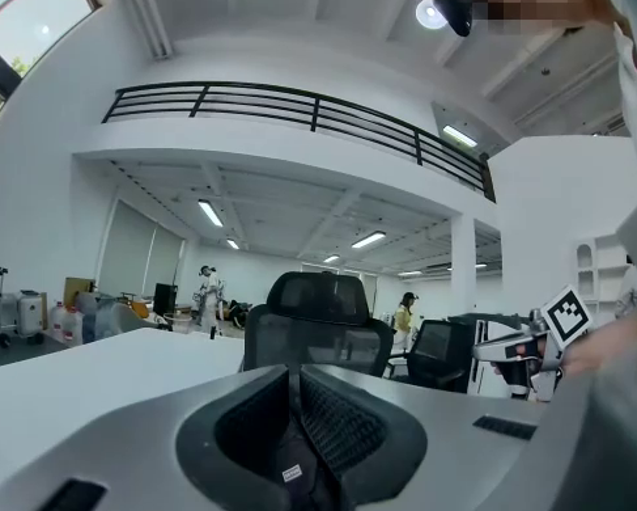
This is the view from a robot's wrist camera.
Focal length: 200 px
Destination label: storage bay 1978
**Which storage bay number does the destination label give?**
The label gives storage bay 1978.

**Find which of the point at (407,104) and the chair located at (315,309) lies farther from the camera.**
the point at (407,104)

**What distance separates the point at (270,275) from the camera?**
5.26 m

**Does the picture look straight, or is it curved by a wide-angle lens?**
Curved by a wide-angle lens

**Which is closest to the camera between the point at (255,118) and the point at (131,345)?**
the point at (131,345)

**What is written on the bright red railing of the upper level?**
The railing is black, with no visible writing.

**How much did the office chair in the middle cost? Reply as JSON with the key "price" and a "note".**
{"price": null, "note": "The photo can't show what the chair cost."}

